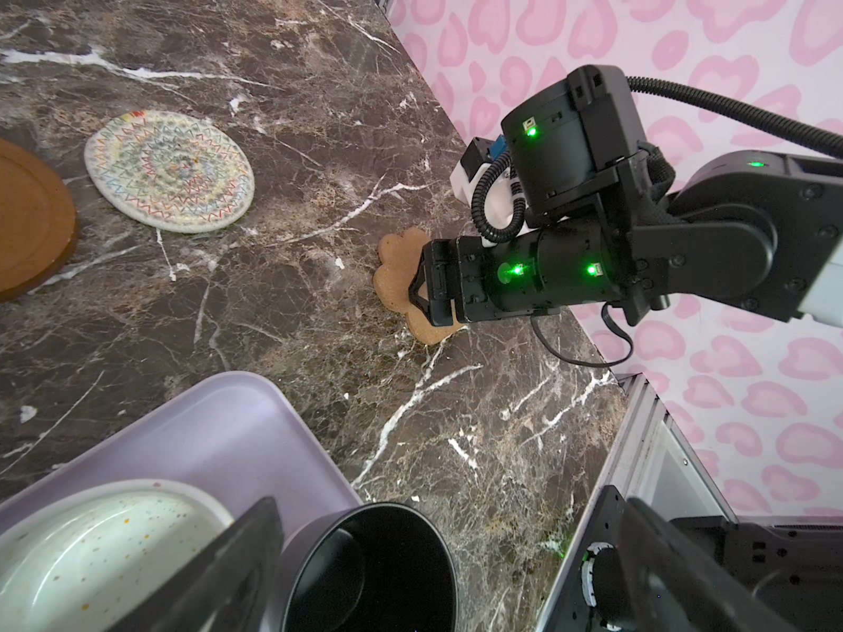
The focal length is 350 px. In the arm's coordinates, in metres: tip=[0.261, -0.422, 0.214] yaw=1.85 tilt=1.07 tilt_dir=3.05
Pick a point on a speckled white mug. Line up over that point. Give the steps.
Speckled white mug: pixel (91, 546)
Spot straight below the gripper: (323, 521)
Gap right in the picture ≈ -0.092 m
Gap up in the picture ≈ -0.010 m
Picture right, in the arm's axes = (cos(yaw), sin(yaw)) = (cos(1.85), sin(1.85)) = (-0.276, 0.961)
Picture up, in the arm's axes = (-sin(yaw), cos(yaw)) = (-0.961, -0.276)
Move = gap right × picture right + gap up × picture up = -0.092 × (-0.276, 0.961) + (-0.010) × (-0.961, -0.276) = (0.035, -0.086) m
Target = tip + move = (0.261, -0.422) + (0.035, -0.086) = (0.296, -0.508) m
Distance to move = √(0.035² + (-0.086)²) = 0.093 m
Already lined up (within 0.02 m)? 0.093 ≥ 0.02, so no
